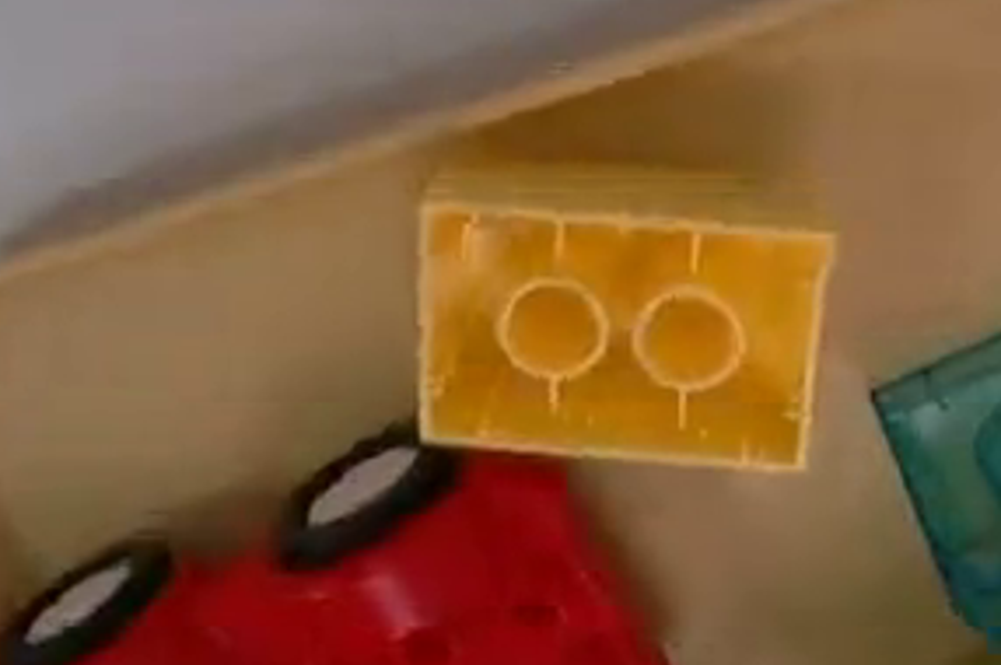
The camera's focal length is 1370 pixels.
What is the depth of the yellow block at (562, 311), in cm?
16.5
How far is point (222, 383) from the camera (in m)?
0.20
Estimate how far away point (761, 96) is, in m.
0.17
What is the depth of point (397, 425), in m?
0.19
